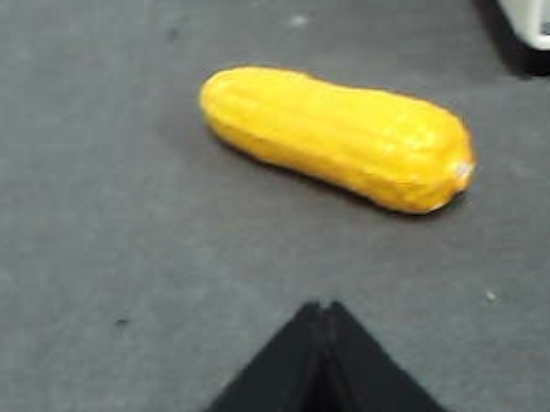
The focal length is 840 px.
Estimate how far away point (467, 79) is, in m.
0.45
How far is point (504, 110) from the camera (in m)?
0.42
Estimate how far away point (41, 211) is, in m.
0.36
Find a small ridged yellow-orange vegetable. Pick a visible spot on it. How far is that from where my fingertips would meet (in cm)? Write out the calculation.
Where the fingertips would meet: at (328, 362), depth ≈ 12.3 cm
Small ridged yellow-orange vegetable: at (392, 148), depth ≈ 33.3 cm
Forward = object depth - fingertip depth = 33.3 - 12.3 = 21.0 cm
Right of the fingertips ≈ 2.7 cm
Down from the fingertips ≈ -3.4 cm
Total distance = sqrt(forward^2 + right^2 + down^2) = sqrt(21.0^2 + 2.7^2 + (-3.4)^2) = 21.4 cm
